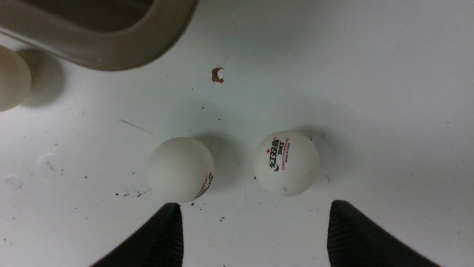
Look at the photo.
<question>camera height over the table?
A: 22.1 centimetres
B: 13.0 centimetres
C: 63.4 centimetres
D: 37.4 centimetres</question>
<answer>A: 22.1 centimetres</answer>
